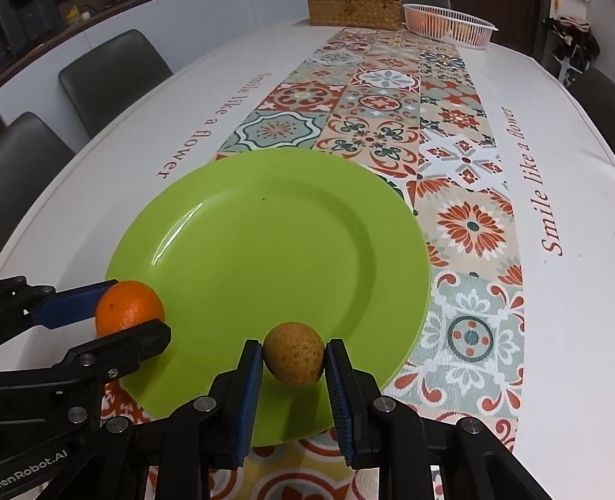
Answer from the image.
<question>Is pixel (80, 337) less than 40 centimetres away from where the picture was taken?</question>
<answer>yes</answer>
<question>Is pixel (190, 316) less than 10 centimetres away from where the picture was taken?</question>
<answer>no</answer>
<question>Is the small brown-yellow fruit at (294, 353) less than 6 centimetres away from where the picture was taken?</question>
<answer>no</answer>
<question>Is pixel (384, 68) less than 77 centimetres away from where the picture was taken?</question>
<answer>yes</answer>
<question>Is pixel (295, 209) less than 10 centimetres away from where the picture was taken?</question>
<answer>no</answer>
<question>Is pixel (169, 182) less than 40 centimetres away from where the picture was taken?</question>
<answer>yes</answer>
